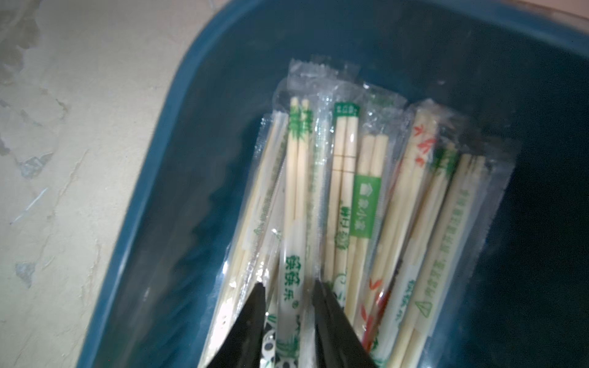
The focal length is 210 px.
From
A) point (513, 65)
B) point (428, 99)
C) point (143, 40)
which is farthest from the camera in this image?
point (143, 40)

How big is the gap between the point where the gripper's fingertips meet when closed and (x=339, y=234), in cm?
3.6

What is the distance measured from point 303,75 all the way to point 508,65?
0.229ft

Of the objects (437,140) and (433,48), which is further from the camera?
(437,140)

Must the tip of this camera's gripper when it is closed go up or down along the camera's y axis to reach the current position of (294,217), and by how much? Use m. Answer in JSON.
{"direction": "up", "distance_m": 0.036}

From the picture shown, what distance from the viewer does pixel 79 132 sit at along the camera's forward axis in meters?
0.147

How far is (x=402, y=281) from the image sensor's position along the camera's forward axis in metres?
0.102

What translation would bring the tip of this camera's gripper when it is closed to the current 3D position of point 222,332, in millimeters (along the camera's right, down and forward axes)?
(-37, 26, 17)

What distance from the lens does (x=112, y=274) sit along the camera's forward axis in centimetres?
7.1

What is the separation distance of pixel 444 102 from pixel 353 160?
43mm

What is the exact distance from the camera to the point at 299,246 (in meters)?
0.092

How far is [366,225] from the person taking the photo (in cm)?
9.9

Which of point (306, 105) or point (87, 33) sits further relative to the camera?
point (87, 33)

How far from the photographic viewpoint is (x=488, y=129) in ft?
0.302

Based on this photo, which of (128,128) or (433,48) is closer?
(433,48)

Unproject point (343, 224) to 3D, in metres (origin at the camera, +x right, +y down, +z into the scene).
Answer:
(0.025, 0.018, 0.097)

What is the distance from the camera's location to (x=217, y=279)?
0.403ft

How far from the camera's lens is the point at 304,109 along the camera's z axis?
95 millimetres

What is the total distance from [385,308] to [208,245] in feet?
0.318

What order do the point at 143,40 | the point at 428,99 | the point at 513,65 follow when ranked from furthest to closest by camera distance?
the point at 143,40, the point at 428,99, the point at 513,65

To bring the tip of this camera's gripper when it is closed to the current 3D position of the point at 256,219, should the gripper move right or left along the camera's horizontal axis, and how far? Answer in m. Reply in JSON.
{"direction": "left", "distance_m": 0.019}

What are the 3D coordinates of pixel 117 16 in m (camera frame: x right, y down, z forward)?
(-0.118, -0.106, 0.141)

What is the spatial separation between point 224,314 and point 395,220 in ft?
0.332

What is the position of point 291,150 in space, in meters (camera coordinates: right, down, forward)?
(0.001, -0.014, 0.096)

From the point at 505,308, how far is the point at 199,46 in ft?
0.536

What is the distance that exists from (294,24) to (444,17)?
0.044m

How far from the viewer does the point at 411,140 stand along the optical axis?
0.320ft
